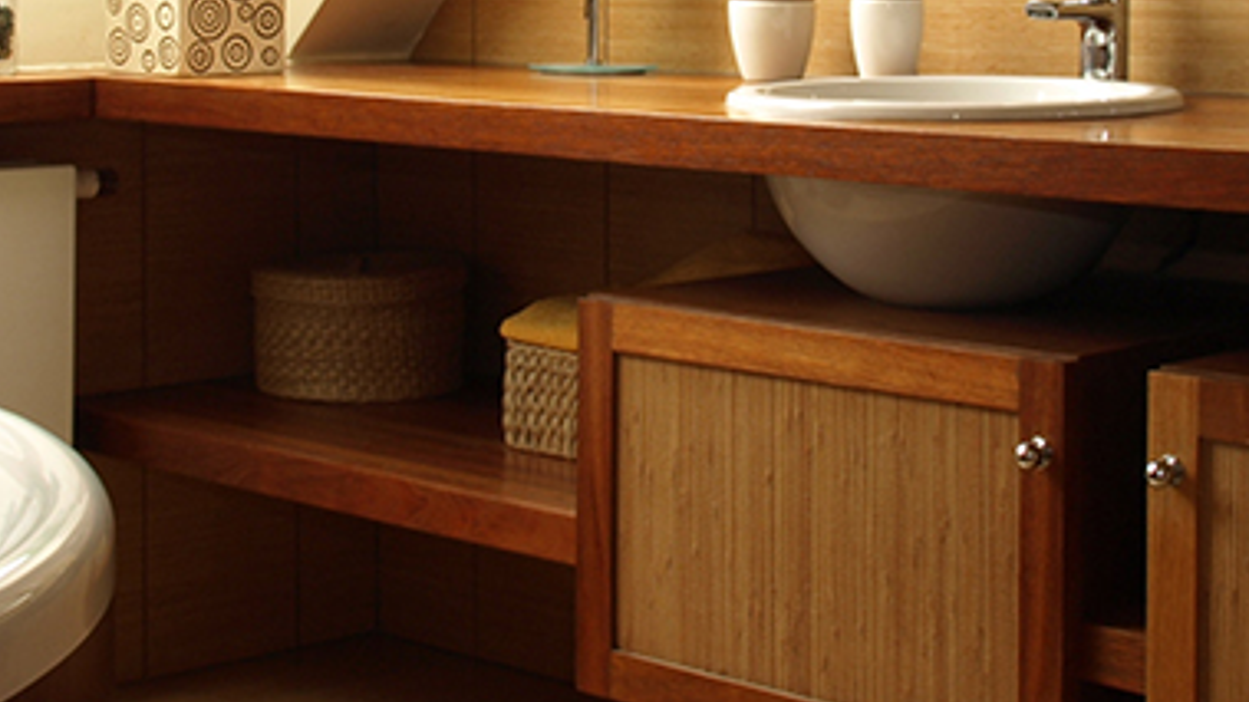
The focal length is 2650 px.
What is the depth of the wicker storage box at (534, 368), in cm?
313.3
